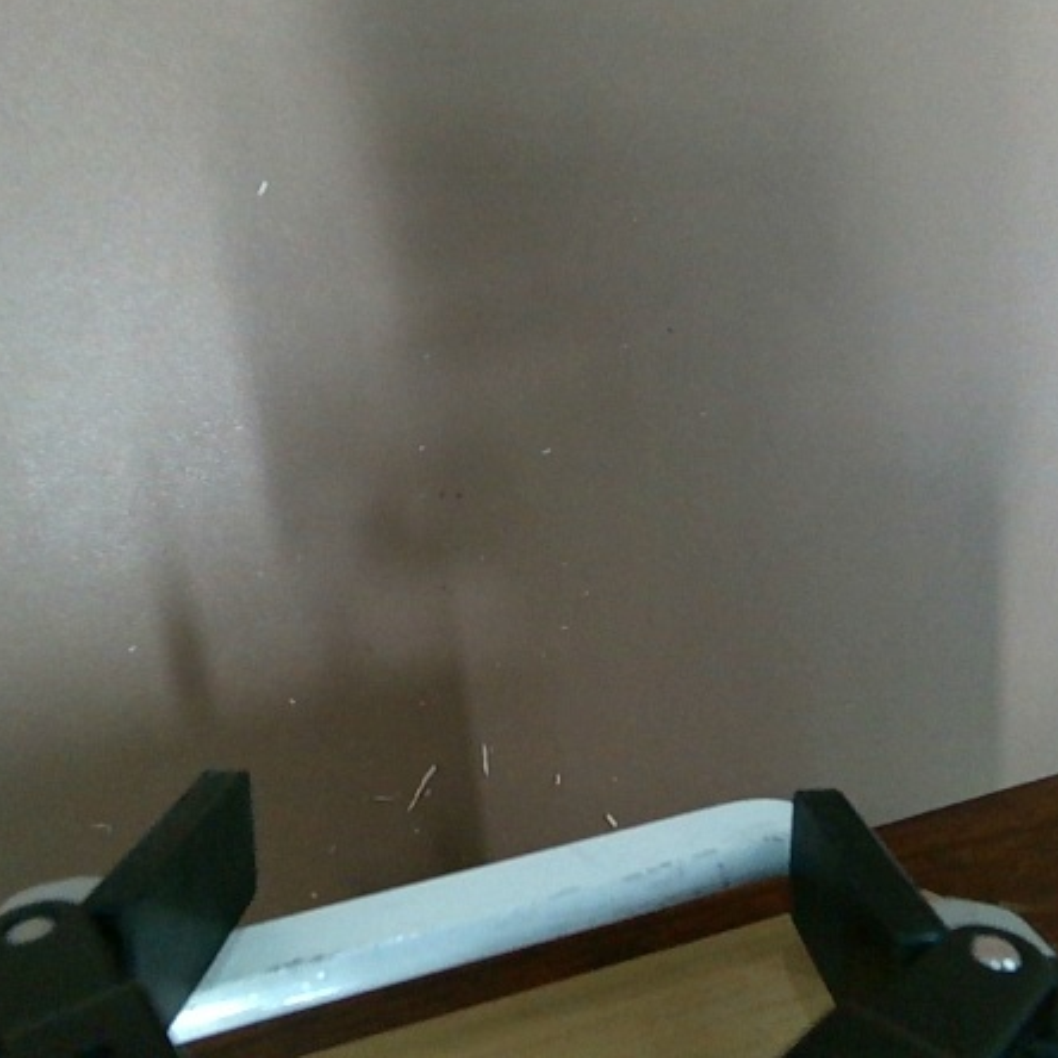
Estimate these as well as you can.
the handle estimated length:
9cm
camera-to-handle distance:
13cm
